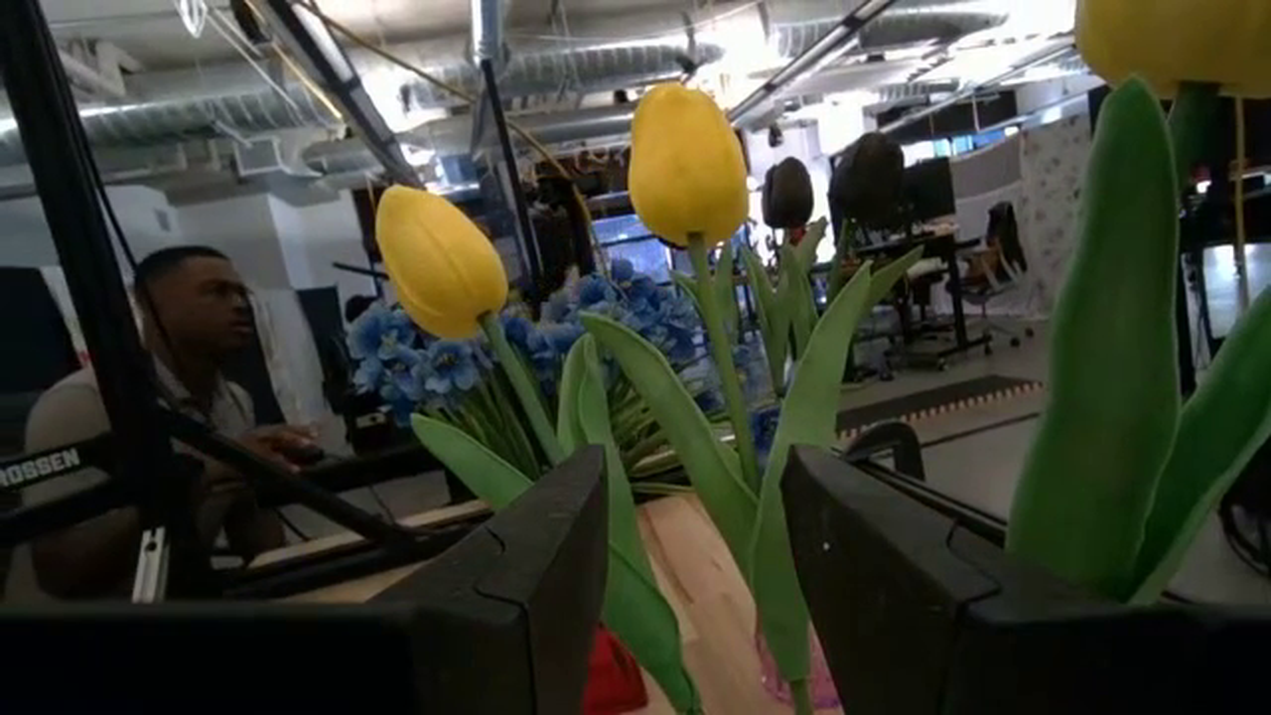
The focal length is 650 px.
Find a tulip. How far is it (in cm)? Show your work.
Pixel: (443, 261)
Endpoints: (397, 296), (470, 223)
Span in pixels = √((470 − 397)² + (296 − 223)²) = 103 px
Actual span ≈ 3.2 cm
Distance from the camera = focal length × actual span ÷ span in pixels = 650 × 3.2 ÷ 103 = 20.2 cm
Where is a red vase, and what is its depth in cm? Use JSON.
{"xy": [620, 672], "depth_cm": 41.8}
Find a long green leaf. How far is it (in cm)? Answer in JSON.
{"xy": [809, 408], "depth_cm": 17.9}
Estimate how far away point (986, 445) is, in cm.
297.0
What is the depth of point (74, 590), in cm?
67.4
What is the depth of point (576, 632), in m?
0.077
